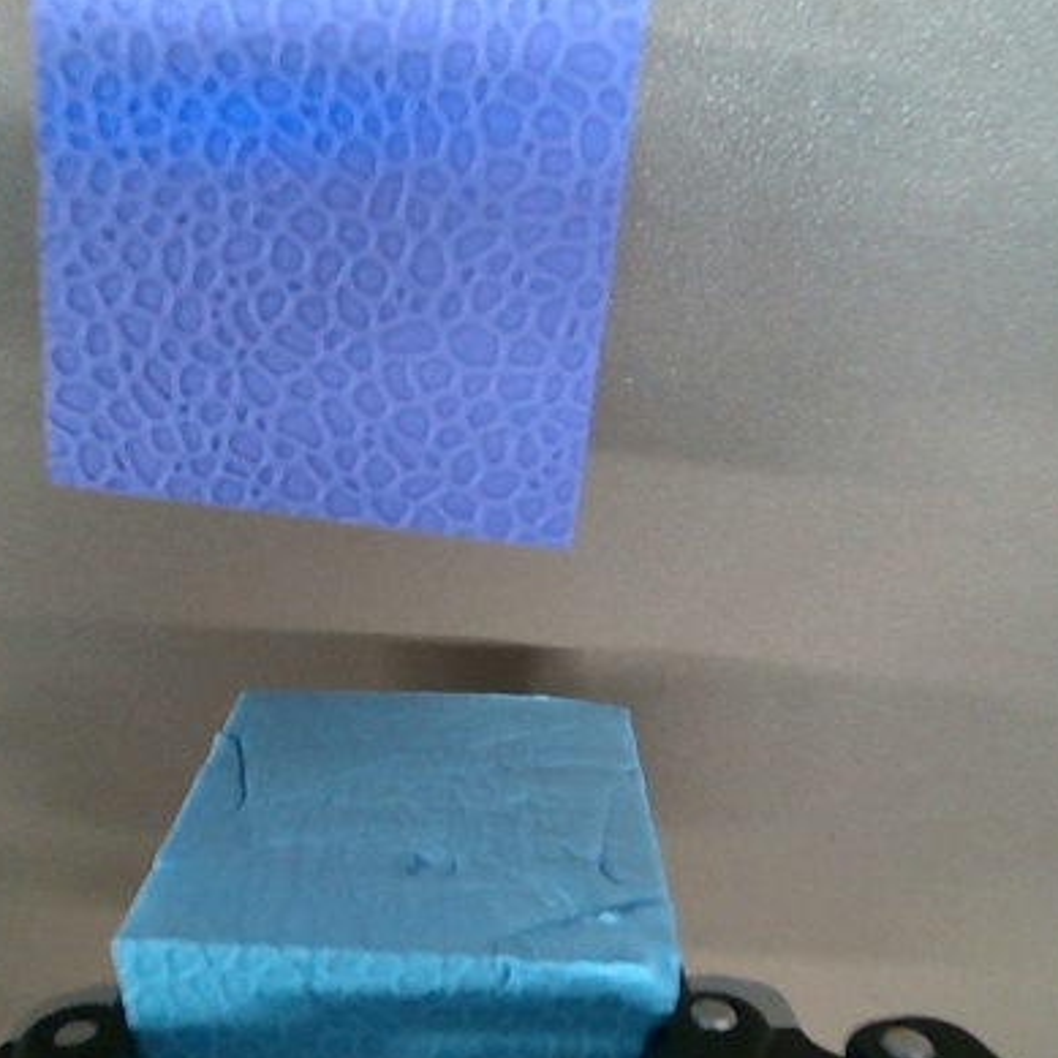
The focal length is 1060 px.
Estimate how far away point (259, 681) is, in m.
0.197
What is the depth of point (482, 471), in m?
0.125
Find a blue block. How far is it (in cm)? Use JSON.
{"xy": [398, 956], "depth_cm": 10.7}
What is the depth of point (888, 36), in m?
0.152
